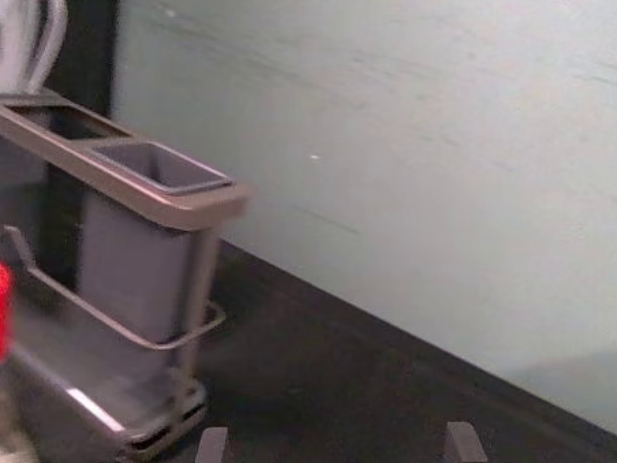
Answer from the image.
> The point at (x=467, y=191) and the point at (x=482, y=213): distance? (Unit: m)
0.037 m
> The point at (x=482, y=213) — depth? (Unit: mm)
751 mm
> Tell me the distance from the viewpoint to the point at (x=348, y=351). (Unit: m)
0.464 m
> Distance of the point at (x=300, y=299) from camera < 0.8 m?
yep
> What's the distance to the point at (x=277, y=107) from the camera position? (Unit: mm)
850 mm
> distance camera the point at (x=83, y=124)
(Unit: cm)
33.8 cm
